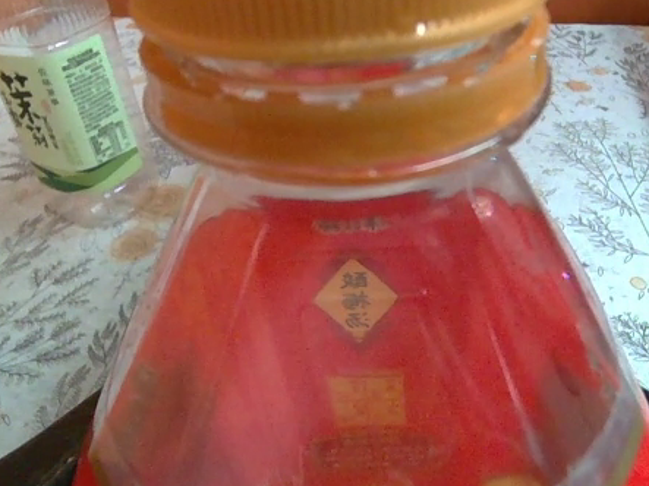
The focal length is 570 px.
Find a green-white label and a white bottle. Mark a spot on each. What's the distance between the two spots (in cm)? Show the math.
Green-white label: pixel (60, 95), depth ≈ 30.2 cm
White bottle: pixel (41, 27), depth ≈ 28.9 cm
Gap across the image ≈ 3.4 cm
Depth gap = 30.2 - 28.9 = 1.3 cm
Straight-line distance = √(gap across the image² + depth gap²) = √(3.4² + 1.3²) = 3.6 cm
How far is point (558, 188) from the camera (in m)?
0.36
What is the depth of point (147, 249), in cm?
33.8
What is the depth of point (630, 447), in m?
0.07
